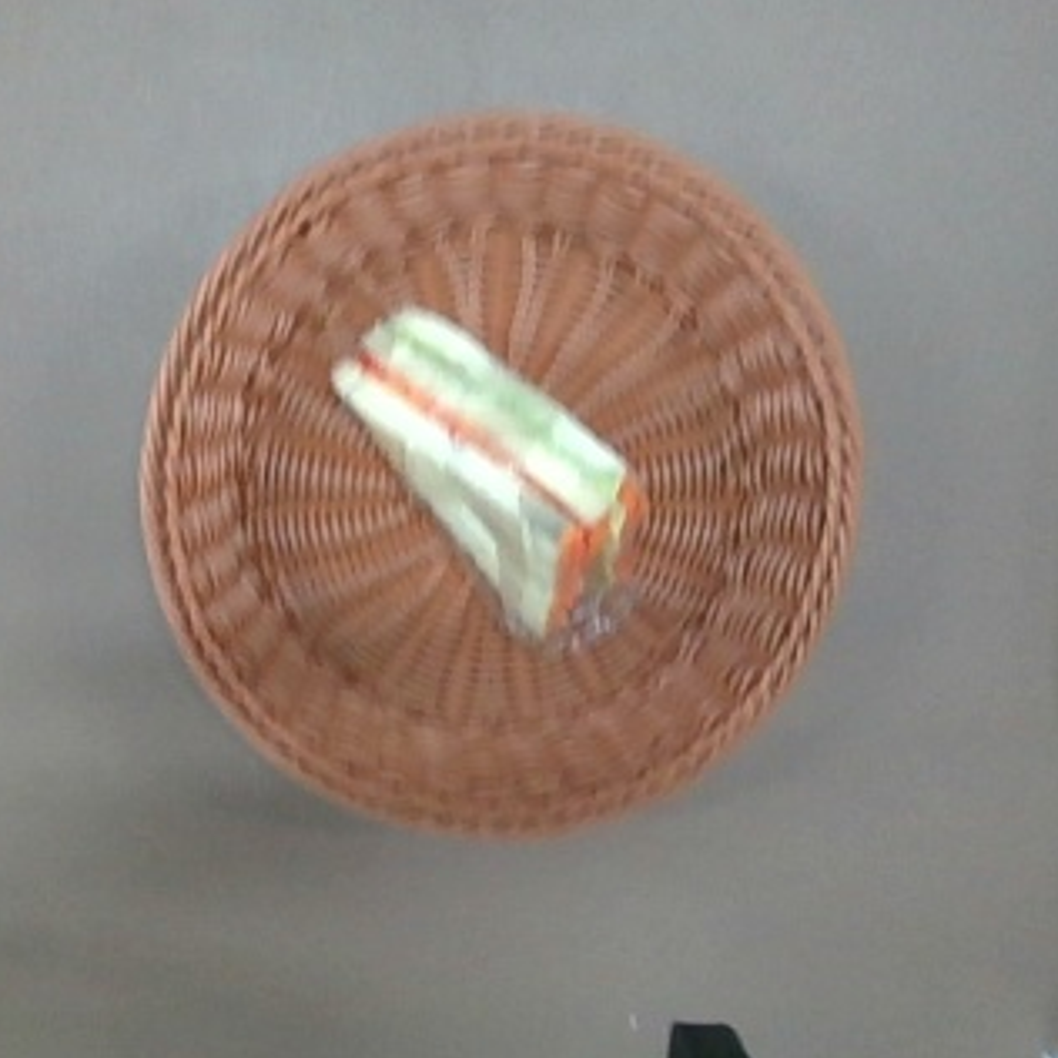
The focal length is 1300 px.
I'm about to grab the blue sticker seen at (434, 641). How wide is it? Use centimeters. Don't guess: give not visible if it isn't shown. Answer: not visible
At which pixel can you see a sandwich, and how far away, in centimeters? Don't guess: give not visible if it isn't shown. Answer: (483, 463), 48.0cm
